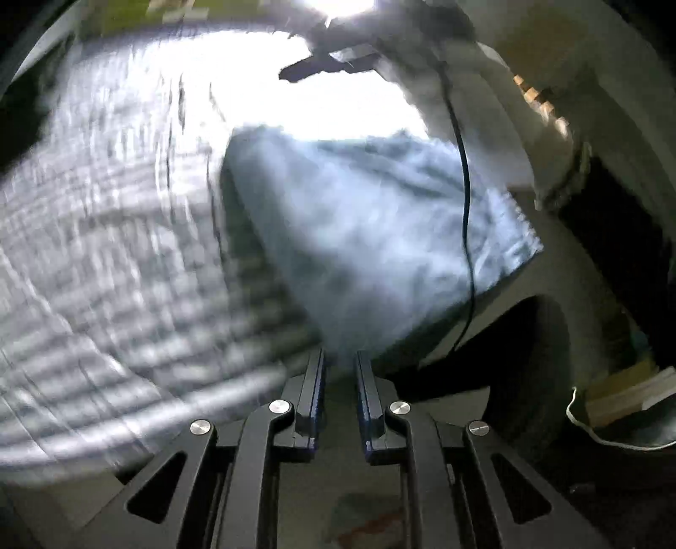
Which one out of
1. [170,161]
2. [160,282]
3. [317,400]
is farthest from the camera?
[170,161]

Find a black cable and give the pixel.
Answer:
(465, 203)

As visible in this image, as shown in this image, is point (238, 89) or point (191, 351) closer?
point (191, 351)

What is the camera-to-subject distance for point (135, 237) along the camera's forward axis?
160 millimetres

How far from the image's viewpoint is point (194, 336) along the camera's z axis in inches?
5.78

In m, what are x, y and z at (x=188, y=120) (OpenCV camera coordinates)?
(-0.199, -0.217, 0.251)

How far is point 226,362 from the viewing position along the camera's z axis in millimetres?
147

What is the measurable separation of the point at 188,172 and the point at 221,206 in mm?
65

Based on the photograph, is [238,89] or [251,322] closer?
[251,322]

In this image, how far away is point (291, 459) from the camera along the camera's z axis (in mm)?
64

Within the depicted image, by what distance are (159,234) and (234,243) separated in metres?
0.066

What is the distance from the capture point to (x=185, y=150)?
0.737 feet

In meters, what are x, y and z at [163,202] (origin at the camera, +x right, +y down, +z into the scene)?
(-0.153, -0.071, 0.182)

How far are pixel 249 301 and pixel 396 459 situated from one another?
140 mm

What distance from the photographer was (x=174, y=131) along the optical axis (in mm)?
234

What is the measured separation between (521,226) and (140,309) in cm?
50.8

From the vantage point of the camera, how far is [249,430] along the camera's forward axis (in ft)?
0.206

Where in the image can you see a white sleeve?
(486, 109)

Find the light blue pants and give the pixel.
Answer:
(372, 237)

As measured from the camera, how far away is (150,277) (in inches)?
5.97
